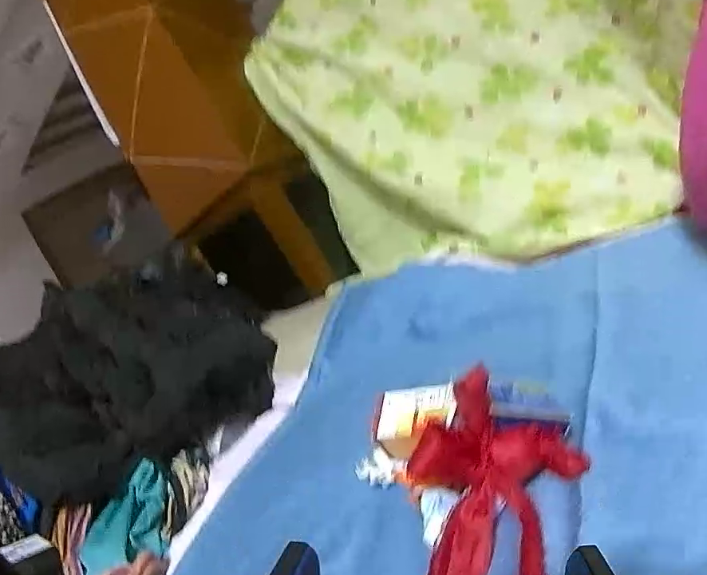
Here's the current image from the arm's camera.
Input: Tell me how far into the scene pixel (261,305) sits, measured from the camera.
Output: It's roughly 1383 millimeters from the lens.
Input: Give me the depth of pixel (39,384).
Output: Approximately 840 millimeters.
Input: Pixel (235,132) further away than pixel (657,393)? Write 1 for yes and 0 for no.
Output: 1
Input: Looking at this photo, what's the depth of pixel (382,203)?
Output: Looks like 1263 millimeters.
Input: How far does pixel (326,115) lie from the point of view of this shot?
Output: 1192 millimeters, roughly.
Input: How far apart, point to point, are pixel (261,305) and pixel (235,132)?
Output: approx 493 millimeters
